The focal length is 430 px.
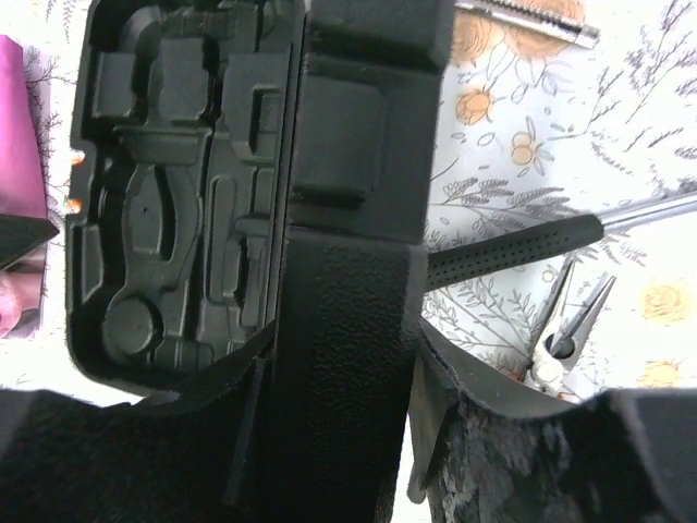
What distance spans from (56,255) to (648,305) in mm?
391

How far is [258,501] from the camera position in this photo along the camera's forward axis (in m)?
0.09

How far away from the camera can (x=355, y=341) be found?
0.307ft

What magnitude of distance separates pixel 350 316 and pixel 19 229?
11.69 inches

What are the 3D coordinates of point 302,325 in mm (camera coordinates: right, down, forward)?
(-11, 13, 92)

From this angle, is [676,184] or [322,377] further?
[676,184]

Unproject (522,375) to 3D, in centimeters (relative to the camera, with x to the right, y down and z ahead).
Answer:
(9.4, 6.1, 23.6)

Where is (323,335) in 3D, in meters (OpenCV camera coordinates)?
(-0.006, 0.015, 0.093)

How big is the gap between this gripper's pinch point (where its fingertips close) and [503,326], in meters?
0.12

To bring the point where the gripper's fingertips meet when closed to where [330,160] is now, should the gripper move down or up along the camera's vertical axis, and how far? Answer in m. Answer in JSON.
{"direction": "up", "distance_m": 0.041}

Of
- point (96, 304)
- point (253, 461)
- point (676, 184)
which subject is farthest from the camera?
point (96, 304)

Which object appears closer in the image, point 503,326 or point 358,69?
point 358,69

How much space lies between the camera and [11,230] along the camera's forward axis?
281mm

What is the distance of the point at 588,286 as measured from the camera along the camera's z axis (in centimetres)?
22.5

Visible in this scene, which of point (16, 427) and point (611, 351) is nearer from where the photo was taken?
point (16, 427)

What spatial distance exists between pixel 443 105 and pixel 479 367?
0.19 meters

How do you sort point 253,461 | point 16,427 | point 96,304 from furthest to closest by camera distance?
point 96,304, point 253,461, point 16,427

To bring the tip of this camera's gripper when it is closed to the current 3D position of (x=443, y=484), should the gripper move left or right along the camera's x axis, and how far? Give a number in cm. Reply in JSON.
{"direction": "right", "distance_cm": 1.8}

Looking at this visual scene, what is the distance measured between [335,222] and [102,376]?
245mm

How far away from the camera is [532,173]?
0.23m

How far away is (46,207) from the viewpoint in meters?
0.32

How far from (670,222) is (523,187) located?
74 mm

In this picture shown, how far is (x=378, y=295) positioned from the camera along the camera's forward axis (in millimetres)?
93

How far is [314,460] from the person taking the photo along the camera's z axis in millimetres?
95

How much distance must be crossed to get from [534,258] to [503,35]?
0.12 meters

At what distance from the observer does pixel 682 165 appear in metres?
0.21

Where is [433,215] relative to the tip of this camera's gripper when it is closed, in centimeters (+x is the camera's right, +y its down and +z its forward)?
(4.8, -4.8, 9.6)
